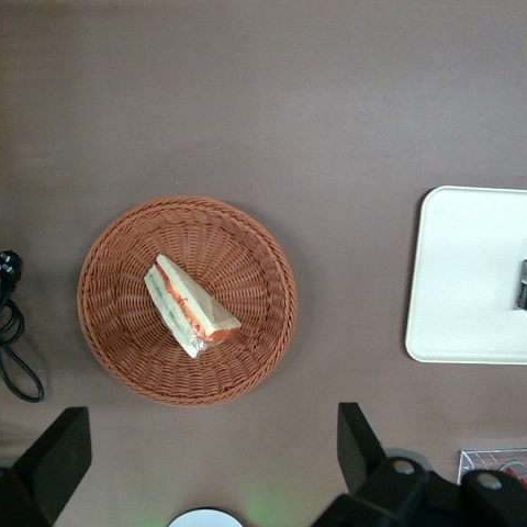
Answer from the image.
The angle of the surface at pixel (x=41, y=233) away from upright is 90°.
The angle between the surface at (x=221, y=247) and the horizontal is 4°.
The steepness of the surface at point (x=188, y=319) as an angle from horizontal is 37°.
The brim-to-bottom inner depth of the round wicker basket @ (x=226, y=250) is 4.7cm.
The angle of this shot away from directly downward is 10°.
